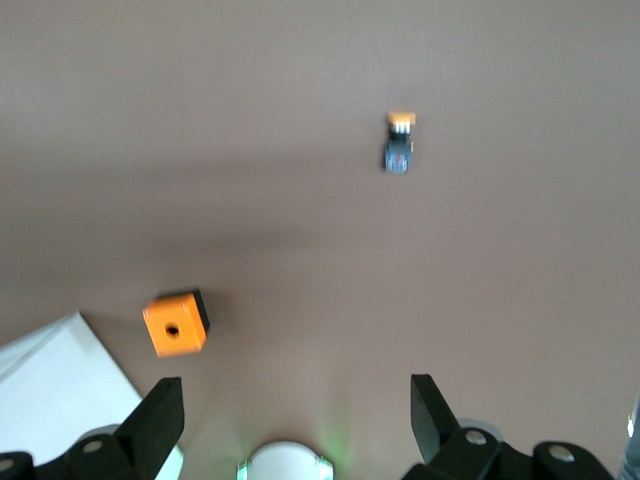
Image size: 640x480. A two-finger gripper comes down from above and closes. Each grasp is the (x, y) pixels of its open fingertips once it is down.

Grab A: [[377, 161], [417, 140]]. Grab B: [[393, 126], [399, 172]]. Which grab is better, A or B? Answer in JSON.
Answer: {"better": "A", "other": "finger_hits_object"}

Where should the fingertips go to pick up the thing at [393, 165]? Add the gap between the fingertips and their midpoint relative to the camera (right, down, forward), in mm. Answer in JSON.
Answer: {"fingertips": [[377, 144], [416, 153]], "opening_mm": 60, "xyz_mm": [110, -136, 567]}

